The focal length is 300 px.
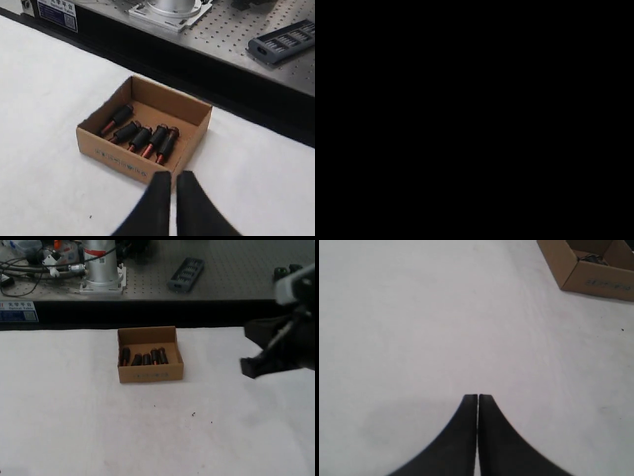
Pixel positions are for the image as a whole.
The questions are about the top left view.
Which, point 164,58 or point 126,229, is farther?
point 164,58

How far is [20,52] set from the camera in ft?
2.001

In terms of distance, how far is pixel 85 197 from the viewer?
0.403 meters

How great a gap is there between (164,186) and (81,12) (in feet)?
2.101

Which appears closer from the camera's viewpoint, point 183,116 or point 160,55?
point 183,116

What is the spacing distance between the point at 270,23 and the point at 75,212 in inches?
21.17

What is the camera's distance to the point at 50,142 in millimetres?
462

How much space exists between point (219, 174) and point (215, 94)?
0.631 ft

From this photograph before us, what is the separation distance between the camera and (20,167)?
1.409 feet

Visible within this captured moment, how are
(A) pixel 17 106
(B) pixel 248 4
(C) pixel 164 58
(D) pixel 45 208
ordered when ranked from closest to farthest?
(D) pixel 45 208, (A) pixel 17 106, (C) pixel 164 58, (B) pixel 248 4

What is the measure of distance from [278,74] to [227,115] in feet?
0.371

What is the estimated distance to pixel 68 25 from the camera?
71.3cm

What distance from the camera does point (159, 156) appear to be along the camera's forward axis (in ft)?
1.448

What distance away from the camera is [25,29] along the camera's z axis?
0.667m

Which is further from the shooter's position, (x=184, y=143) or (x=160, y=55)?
(x=160, y=55)

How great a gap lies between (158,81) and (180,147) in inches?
7.01

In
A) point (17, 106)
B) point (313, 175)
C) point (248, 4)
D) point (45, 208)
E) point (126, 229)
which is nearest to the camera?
point (126, 229)

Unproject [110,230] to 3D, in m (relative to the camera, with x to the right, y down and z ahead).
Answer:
(-0.056, 0.135, 0.375)

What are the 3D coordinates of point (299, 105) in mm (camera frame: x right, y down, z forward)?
(241, -22, 503)

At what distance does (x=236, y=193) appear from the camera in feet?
1.370

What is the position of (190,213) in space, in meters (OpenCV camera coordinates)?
(0.009, 0.027, 0.087)

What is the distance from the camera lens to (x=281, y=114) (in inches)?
20.96

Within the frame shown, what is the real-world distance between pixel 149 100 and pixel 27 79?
0.224 metres
